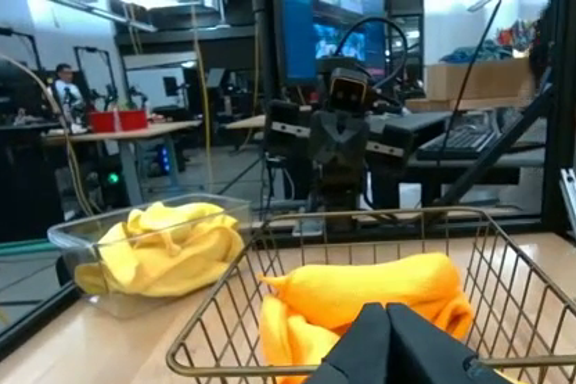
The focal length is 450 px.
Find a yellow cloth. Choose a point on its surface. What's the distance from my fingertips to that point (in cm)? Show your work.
Where the fingertips would meet: at (385, 332), depth ≈ 11.0 cm
Yellow cloth: at (169, 254), depth ≈ 58.8 cm
Ahead = object depth − fingertip depth = 58.8 − 11.0 = 47.8 cm
Right of the fingertips ≈ -23.8 cm
Down from the fingertips ≈ -1.9 cm
Distance = √(ahead² + right² + down²) = √(47.8² + (-23.8)² + (-1.9)²) = 53.4 cm
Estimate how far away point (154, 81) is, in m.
5.326
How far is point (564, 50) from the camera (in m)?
0.686
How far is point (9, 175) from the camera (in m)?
4.148
